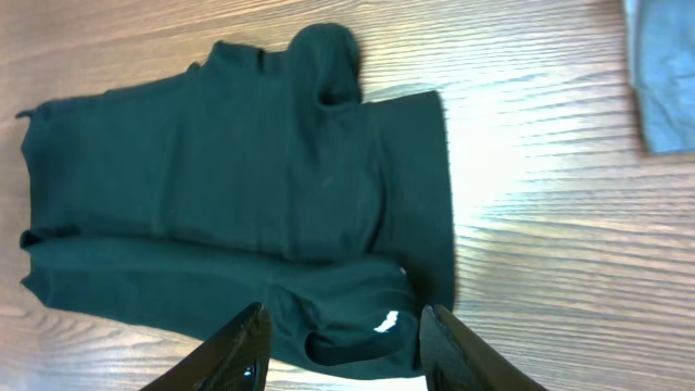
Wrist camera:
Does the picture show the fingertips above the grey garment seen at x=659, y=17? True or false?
False
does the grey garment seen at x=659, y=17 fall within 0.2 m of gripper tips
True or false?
False
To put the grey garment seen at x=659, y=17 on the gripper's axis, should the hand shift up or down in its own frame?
Up
